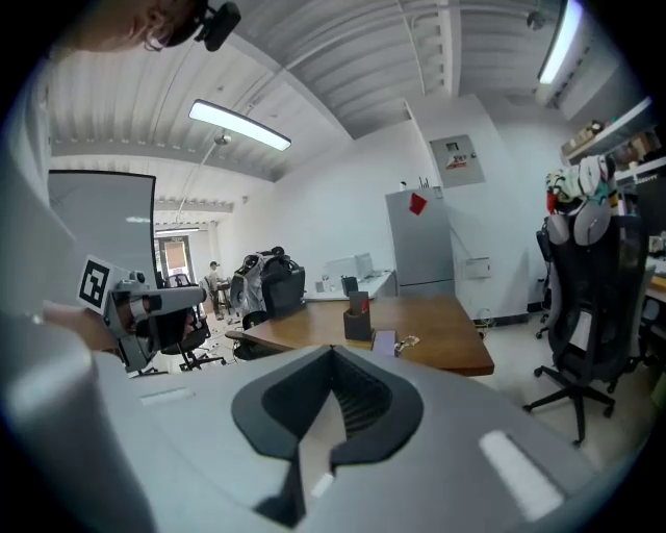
<question>So which is further, the spot at x=475, y=203 or the spot at x=390, y=171? Tell me briefly.</question>
<answer>The spot at x=390, y=171 lies farther out.</answer>
<question>Estimate the camera's range to the spot at x=298, y=160. Give it in cm. Tell me briefly.</question>
<answer>Approximately 243 cm.</answer>
<question>Answer this for the image: the spot at x=421, y=255 closer to the camera than the spot at x=402, y=138?</question>
<answer>Yes</answer>
<question>Estimate the distance that separates the spot at x=421, y=255 and the spot at x=402, y=138. Give it in cm. Tell me briefly.</question>
<answer>Best guess: 164 cm.</answer>
<question>What distance is there between the spot at x=412, y=352 and the spot at x=475, y=203? Give it in cm. Tell me briefly.</question>
<answer>I get 178 cm.</answer>
